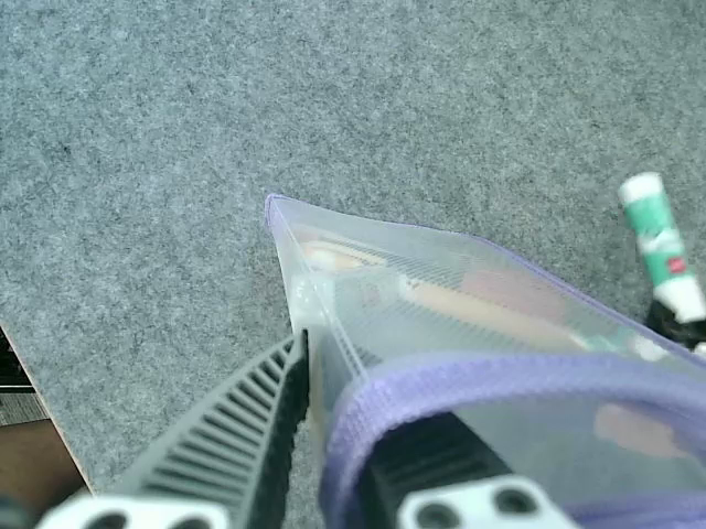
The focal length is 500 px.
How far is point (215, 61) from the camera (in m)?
0.31
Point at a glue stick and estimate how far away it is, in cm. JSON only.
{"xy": [662, 245], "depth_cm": 28.4}
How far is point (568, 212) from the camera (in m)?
0.31
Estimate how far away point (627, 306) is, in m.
0.30
